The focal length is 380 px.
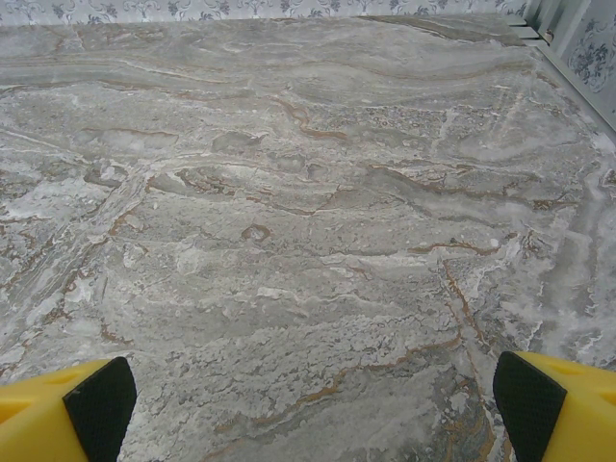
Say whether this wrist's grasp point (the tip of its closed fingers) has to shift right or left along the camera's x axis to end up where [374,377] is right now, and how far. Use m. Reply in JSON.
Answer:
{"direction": "right", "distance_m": 0.026}

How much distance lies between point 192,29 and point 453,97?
0.243 metres

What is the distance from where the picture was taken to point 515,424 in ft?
0.280

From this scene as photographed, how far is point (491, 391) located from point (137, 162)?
0.226 meters

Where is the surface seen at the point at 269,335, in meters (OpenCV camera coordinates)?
(-0.018, 0.045, 0.164)

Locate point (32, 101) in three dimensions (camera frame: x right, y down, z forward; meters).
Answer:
(-0.204, -0.096, 0.274)

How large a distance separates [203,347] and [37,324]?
0.077m

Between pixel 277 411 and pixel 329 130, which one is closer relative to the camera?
pixel 277 411

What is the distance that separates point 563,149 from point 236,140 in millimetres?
213

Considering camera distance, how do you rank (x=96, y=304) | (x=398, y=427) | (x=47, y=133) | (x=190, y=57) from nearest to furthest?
(x=398, y=427)
(x=96, y=304)
(x=47, y=133)
(x=190, y=57)

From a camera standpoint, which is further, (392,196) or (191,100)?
(191,100)

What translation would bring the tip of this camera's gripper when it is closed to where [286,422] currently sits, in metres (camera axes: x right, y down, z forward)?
(-0.010, 0.037, 0.049)

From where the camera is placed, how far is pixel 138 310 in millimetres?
171

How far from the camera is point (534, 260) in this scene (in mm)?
188

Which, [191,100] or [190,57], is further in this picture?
[190,57]

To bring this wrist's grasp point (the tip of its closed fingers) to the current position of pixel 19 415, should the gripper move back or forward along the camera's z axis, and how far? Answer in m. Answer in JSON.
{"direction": "back", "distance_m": 0.027}

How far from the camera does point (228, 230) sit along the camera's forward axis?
0.655 ft

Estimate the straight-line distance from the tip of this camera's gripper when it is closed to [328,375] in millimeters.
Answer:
65

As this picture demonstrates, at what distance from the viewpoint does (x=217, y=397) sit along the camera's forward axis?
14.8 centimetres

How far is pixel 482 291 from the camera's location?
0.582 feet

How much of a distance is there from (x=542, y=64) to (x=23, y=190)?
39.0 centimetres

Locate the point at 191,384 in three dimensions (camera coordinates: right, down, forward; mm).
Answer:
(-48, 62, 151)

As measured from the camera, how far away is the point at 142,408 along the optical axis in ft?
0.475

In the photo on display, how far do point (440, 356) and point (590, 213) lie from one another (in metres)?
0.129

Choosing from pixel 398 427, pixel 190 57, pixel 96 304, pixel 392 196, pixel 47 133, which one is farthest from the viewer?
pixel 190 57

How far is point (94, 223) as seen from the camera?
20.2cm

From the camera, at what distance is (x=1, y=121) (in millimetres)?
259
